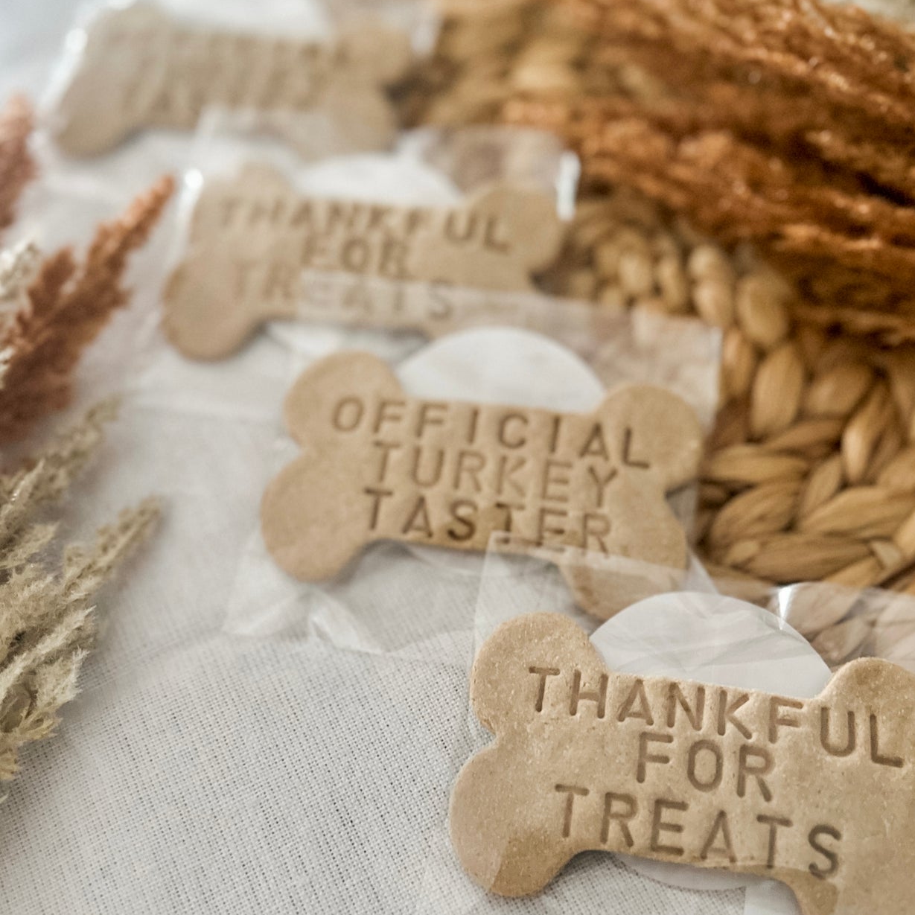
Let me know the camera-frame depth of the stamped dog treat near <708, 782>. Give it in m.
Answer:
Close to 0.278 m.
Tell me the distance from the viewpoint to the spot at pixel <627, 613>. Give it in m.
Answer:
Depth: 0.297 m.
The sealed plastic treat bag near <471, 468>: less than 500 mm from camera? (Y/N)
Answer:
Y.
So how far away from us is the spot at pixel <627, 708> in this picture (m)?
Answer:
0.284 m.
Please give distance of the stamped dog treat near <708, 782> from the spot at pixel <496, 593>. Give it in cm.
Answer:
I get 5.9 cm.
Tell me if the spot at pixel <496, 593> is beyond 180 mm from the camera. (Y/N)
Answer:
Y.
